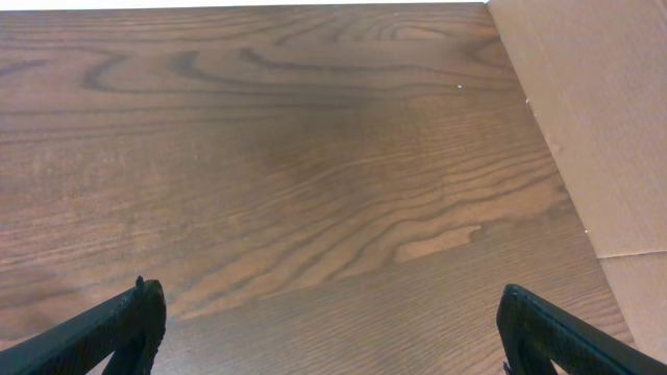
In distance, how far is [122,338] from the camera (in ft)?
0.25

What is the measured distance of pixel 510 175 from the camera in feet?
1.48

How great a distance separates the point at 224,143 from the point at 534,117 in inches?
17.21

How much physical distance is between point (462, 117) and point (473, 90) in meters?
0.05

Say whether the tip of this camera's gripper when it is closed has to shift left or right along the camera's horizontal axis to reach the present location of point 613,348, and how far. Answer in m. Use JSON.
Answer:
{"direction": "right", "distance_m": 0.052}

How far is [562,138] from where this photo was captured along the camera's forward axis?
0.47 meters

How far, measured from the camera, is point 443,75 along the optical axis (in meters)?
0.47

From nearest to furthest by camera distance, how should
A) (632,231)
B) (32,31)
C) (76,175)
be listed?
(76,175) < (32,31) < (632,231)

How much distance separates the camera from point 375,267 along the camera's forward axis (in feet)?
1.20

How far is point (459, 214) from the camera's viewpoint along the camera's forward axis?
16.24 inches

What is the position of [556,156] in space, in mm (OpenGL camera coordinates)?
(322, 42, -479)

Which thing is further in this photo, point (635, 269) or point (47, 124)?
point (635, 269)

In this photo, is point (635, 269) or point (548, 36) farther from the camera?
point (548, 36)

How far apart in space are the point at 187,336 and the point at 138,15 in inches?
14.09

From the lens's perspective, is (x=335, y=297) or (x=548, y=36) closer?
(x=335, y=297)

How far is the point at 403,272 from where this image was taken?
37.2 centimetres

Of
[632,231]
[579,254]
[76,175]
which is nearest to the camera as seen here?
[76,175]

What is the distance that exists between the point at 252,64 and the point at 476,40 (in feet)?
1.12

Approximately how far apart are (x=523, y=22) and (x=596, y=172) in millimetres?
236

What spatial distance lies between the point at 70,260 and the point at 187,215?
10.5cm

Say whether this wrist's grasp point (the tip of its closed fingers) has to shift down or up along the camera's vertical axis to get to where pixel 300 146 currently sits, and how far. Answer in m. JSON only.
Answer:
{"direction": "up", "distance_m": 0.080}

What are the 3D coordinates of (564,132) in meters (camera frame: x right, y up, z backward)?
(0.322, 0.073, -0.462)

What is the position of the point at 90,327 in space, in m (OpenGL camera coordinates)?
(-0.049, -0.029, -0.068)

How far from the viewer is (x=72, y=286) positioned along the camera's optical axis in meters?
0.29

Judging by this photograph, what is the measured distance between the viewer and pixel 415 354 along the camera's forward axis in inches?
13.71

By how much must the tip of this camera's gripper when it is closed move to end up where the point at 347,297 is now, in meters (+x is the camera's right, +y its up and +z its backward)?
(0.018, -0.080, -0.254)

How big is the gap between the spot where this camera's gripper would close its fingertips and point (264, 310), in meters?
0.26
